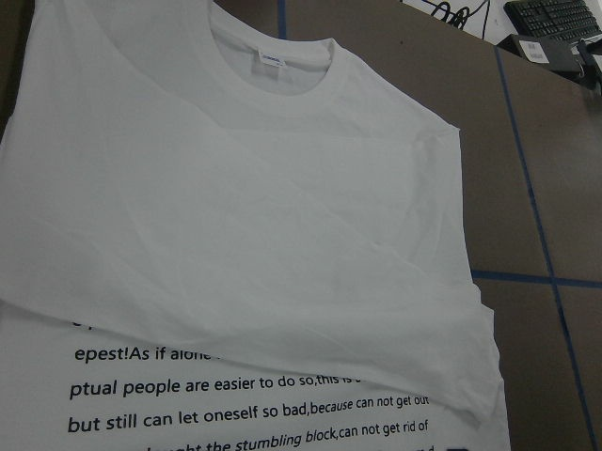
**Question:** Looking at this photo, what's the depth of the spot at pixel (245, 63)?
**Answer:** The photo places the spot at pixel (245, 63) at a depth of 18 inches.

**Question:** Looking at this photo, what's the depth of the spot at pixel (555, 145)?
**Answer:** The photo places the spot at pixel (555, 145) at a depth of 28 inches.

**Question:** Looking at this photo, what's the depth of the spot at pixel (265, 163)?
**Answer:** The photo places the spot at pixel (265, 163) at a depth of 17 inches.

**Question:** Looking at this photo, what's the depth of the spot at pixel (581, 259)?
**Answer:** The photo places the spot at pixel (581, 259) at a depth of 25 inches.

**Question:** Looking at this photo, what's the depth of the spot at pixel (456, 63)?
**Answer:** The photo places the spot at pixel (456, 63) at a depth of 26 inches.

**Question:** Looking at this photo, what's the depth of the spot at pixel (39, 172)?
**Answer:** The photo places the spot at pixel (39, 172) at a depth of 13 inches.

